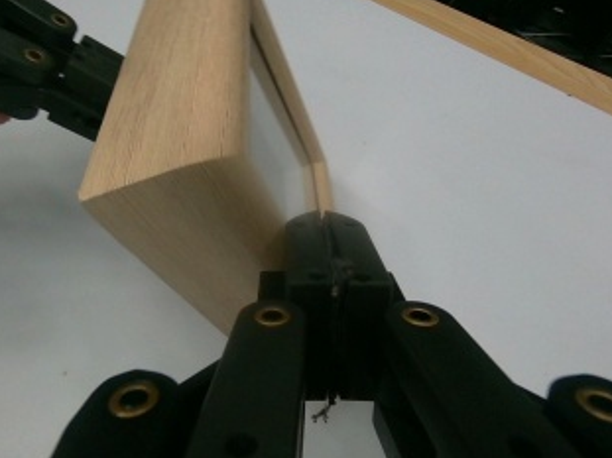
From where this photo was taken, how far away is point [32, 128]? 0.246 m
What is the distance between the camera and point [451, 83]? 0.318 m
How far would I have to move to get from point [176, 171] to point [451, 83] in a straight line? 0.297 m
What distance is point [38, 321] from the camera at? 0.172 m
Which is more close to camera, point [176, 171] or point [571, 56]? point [176, 171]
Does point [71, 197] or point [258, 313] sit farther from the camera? point [71, 197]
